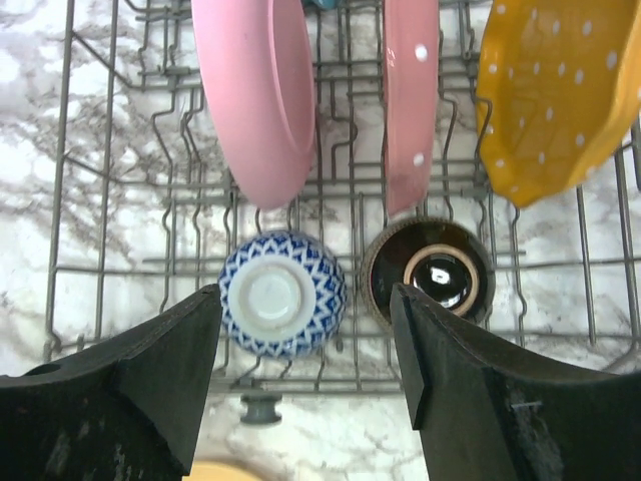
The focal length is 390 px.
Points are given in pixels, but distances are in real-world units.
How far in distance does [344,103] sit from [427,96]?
0.20 metres

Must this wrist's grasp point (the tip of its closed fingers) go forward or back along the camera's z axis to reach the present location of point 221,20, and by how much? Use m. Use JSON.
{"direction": "forward", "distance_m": 0.041}

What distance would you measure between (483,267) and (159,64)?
14.29 inches

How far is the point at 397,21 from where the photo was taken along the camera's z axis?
18.2 cm

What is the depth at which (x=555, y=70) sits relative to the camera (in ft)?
0.86

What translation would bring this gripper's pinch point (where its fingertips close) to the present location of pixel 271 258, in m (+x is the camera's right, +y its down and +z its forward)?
(-0.035, -0.008, 0.160)

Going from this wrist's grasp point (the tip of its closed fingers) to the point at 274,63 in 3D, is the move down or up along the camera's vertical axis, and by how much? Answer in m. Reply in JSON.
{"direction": "up", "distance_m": 0.121}

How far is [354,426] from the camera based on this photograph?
34.9cm

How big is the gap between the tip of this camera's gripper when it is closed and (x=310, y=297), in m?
0.16

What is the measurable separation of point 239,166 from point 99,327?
0.25 m

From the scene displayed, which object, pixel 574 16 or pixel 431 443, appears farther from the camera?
pixel 574 16

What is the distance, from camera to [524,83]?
0.999 feet

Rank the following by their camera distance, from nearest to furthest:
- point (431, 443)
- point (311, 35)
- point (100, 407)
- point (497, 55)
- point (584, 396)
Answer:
point (584, 396) < point (100, 407) < point (431, 443) < point (497, 55) < point (311, 35)

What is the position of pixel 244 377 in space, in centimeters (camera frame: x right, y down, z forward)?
(-7.1, 12.1, 35.3)

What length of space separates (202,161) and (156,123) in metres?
0.06

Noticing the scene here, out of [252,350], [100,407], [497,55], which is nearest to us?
[100,407]

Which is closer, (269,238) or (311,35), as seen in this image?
(269,238)

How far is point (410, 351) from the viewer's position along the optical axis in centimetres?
12.9

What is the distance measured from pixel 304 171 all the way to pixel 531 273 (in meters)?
0.22

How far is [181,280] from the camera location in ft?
1.22

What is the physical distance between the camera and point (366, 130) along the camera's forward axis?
375 millimetres

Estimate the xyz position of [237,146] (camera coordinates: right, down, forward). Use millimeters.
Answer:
(-49, -55, 222)

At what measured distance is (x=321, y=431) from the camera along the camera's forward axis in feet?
1.15

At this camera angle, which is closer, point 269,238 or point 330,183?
point 269,238

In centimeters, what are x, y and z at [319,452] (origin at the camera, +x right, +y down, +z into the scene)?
(-0.3, 18.7, 34.9)

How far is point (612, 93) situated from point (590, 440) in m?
0.21

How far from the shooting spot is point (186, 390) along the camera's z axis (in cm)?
11.3
